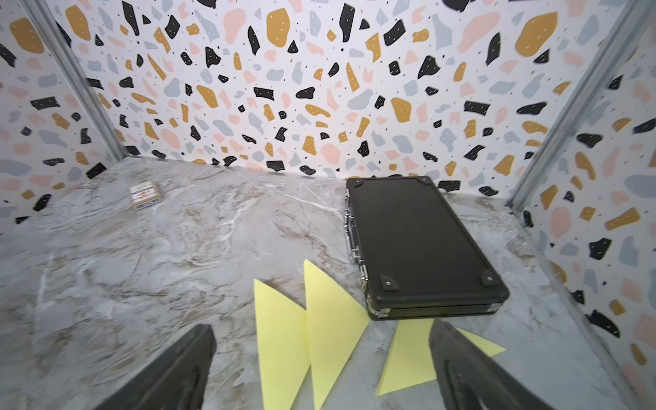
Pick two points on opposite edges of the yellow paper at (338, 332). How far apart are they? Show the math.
Actual span ≈ 8.6 cm
Edge pixels: (307, 335), (363, 331)
Apparent span = √((363 − 307)² + (335 − 331)²) = 56 px
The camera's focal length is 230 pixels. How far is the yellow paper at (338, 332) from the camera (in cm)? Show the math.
Depth = focal length × actual span / apparent span = 230 × 8.6 / 56 = 35.3 cm
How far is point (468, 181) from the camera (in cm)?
62.3
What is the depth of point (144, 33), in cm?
53.2
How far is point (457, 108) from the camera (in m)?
0.521
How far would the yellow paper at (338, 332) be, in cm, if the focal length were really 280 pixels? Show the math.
Depth = focal length × actual span / apparent span = 280 × 8.6 / 56 = 43.0 cm
